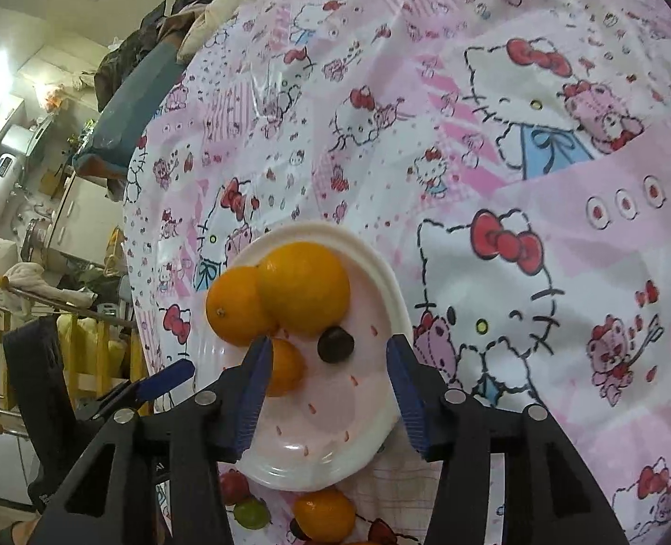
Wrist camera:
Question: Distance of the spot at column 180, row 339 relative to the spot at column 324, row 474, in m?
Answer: Best guess: 0.222 m.

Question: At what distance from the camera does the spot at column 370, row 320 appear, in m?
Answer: Maybe 0.184 m.

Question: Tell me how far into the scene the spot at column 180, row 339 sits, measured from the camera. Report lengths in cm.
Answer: Approximately 28.6 cm.

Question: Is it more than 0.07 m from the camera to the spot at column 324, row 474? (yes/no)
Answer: yes

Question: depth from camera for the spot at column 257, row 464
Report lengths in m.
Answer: Around 0.175 m.

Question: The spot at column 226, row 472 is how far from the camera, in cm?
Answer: 21.2 cm or so.

